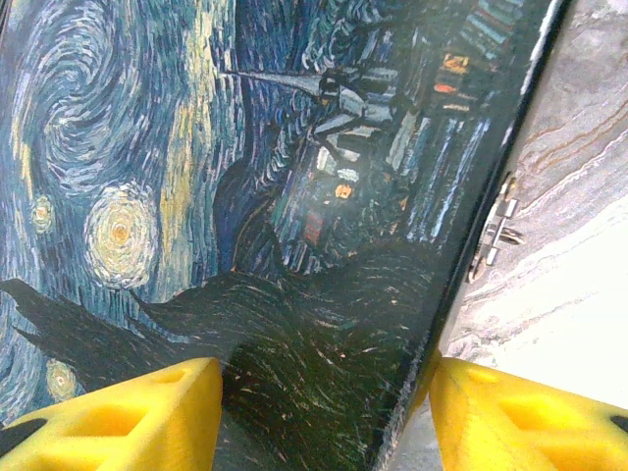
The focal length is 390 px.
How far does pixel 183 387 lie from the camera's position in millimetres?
75

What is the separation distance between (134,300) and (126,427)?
0.043 meters

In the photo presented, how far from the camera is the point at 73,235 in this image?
121mm

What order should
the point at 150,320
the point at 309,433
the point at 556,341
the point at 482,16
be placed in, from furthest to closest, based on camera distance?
1. the point at 556,341
2. the point at 150,320
3. the point at 309,433
4. the point at 482,16

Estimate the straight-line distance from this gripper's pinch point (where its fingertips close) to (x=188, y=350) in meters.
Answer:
0.036

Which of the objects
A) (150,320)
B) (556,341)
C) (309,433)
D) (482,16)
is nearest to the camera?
(482,16)

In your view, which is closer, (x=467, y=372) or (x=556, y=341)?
(x=467, y=372)

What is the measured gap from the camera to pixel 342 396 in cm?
8.0

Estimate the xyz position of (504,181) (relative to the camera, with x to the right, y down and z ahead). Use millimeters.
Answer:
(32, -9, 66)

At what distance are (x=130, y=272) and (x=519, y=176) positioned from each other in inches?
5.33

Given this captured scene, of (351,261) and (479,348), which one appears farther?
(479,348)

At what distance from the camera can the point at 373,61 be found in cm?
7.3

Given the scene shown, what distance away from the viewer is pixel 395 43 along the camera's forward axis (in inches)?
2.79

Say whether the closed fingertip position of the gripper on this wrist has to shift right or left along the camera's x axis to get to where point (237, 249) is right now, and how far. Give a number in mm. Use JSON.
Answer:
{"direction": "left", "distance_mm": 20}

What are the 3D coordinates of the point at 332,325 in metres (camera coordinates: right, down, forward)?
(0.003, 0.018, 0.080)

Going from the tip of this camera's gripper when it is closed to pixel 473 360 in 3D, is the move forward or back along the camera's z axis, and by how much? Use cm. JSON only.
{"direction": "forward", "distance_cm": 5.3}

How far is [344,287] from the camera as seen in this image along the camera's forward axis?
0.257 feet

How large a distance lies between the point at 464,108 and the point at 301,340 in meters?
0.056

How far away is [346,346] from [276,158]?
0.140 feet

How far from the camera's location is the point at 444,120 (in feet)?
0.221

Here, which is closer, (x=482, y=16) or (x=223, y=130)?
(x=482, y=16)

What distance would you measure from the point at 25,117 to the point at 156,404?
4.72 inches

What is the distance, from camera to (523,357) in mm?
139

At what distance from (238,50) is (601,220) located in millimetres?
127

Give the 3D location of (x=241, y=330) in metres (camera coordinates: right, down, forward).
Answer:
(-0.018, 0.022, 0.091)

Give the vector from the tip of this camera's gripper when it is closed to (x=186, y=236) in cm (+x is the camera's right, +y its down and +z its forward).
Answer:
(-3.5, -3.5, 0.5)

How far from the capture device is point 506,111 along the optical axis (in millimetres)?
63
